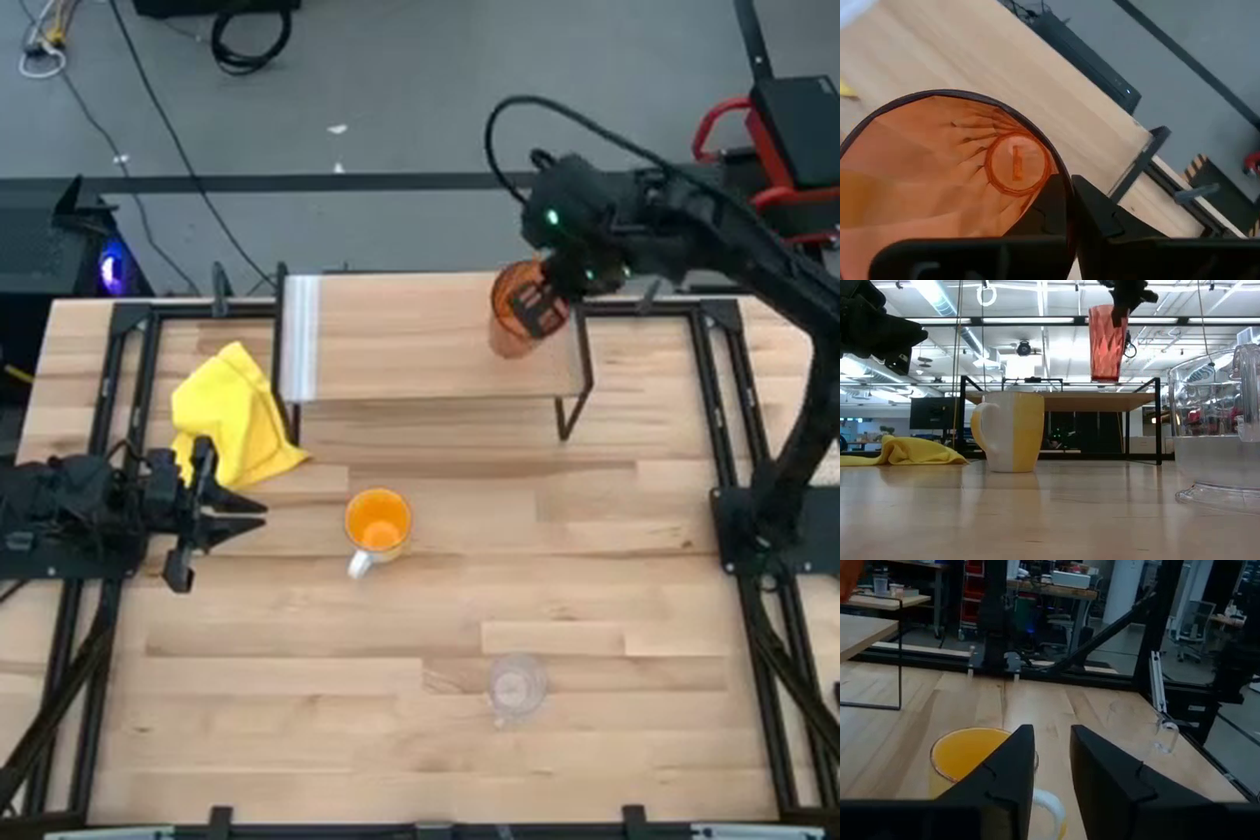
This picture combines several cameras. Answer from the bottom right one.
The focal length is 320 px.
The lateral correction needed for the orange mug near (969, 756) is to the left.
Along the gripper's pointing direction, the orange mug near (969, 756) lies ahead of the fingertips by 15.3 centimetres.
